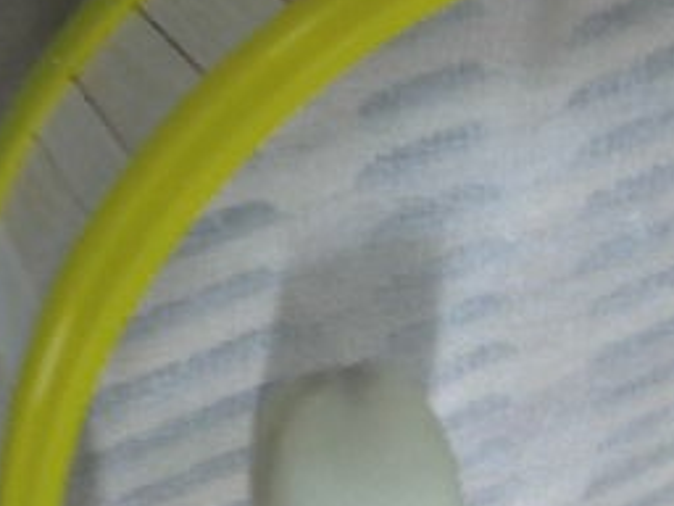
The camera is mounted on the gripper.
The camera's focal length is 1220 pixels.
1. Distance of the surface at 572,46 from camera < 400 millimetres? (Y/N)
Y
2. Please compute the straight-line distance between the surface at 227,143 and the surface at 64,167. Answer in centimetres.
My estimate is 3.9 centimetres.
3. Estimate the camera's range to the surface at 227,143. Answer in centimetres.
The depth is 18.6 centimetres.
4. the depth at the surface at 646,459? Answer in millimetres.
325 millimetres from the camera.
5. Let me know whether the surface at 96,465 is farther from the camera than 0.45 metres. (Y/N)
N
